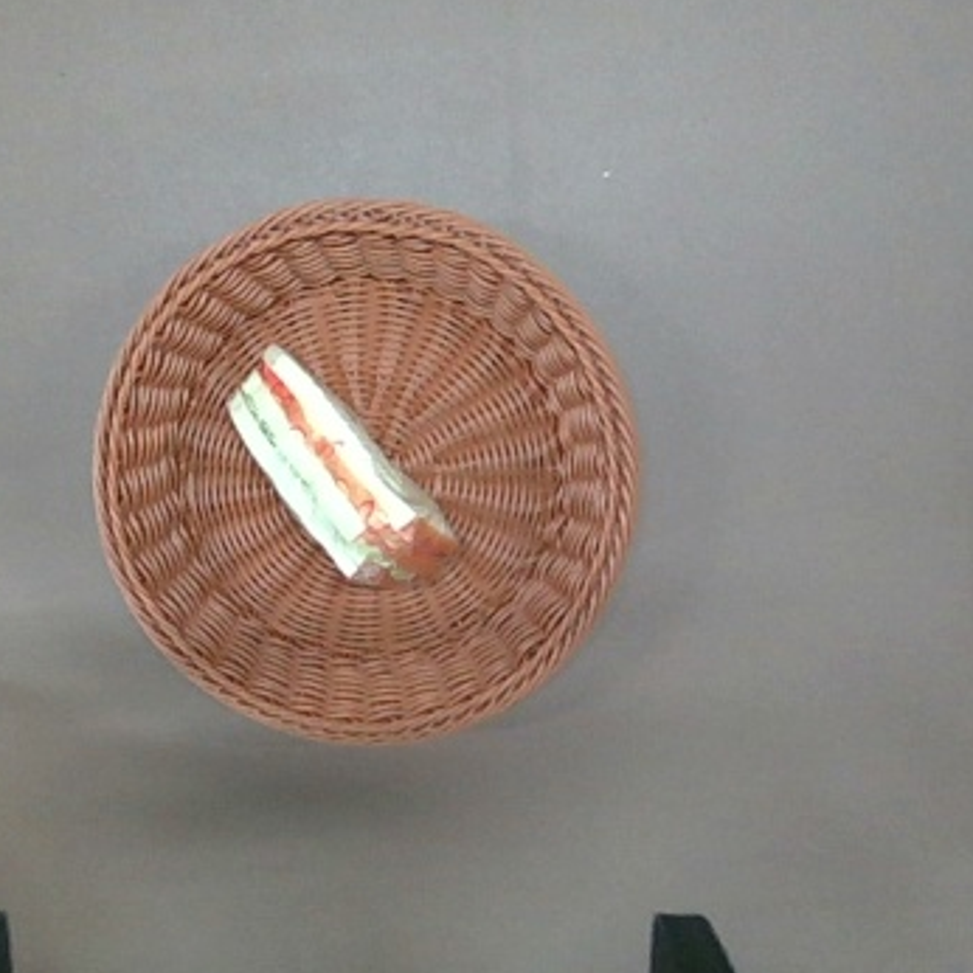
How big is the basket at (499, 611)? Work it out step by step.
True size: about 29.0 cm
Edge pixels: (366, 203), (366, 740)
Apparent size = 740 - 203 = 537 px
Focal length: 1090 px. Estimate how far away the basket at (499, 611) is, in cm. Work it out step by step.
Depth = focal length * true size / apparent size = 1090 * 29.0 / 537 = 58.9 cm
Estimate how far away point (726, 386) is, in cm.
63.1
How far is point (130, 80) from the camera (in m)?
0.599
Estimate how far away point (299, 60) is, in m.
0.596
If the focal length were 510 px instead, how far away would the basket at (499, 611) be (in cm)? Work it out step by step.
Depth = focal length * true size / apparent size = 510 * 29.0 / 537 = 27.5 cm
